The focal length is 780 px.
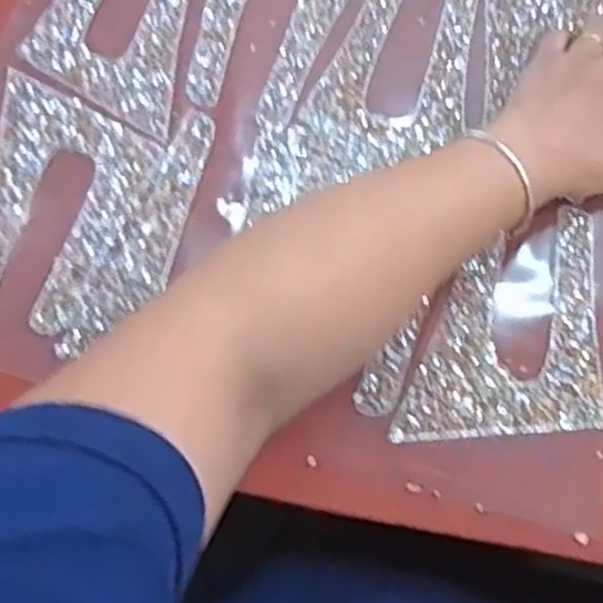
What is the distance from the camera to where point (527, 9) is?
487mm

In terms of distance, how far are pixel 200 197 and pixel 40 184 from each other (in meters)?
0.100

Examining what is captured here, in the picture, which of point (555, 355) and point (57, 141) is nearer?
point (555, 355)

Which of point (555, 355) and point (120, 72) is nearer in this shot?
point (555, 355)

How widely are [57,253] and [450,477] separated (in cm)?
26.7

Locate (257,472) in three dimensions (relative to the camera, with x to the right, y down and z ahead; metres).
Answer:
(-0.021, 0.088, 0.453)

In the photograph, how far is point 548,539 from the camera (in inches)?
17.26

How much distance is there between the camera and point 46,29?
524 mm

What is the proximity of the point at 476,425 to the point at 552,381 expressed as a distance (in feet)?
0.165

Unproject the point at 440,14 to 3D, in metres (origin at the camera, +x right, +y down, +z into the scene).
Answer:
(0.092, -0.192, 0.494)

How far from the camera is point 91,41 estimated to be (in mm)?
526

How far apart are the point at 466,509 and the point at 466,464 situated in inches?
0.88

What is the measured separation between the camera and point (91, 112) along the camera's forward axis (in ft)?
1.690

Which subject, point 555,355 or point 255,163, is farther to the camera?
point 255,163

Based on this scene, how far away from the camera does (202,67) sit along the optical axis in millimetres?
509

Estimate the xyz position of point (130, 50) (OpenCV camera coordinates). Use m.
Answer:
(-0.114, -0.168, 0.518)

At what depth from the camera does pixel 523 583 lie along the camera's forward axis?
0.593m

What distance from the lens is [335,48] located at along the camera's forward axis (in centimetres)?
50.2

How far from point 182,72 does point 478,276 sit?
233mm

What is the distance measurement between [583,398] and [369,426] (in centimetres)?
12.2

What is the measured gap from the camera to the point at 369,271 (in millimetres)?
330
